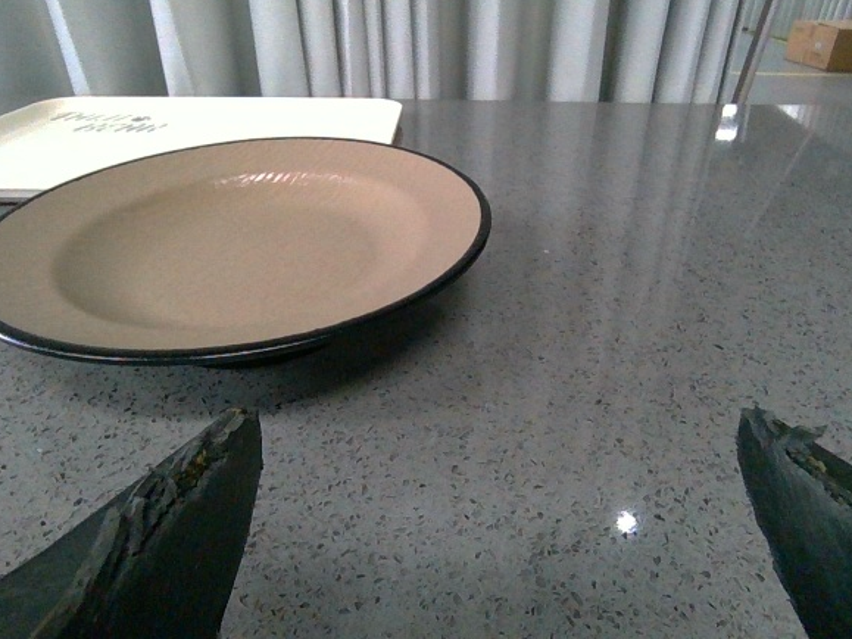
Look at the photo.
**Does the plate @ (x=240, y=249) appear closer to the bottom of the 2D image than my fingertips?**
No.

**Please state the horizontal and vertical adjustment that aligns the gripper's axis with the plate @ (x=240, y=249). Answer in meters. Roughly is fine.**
Left by 0.11 m, then down by 0.06 m.

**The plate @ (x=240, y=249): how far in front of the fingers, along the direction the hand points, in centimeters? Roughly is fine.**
Roughly 20 cm.

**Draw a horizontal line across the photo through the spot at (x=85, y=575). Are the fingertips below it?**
No.

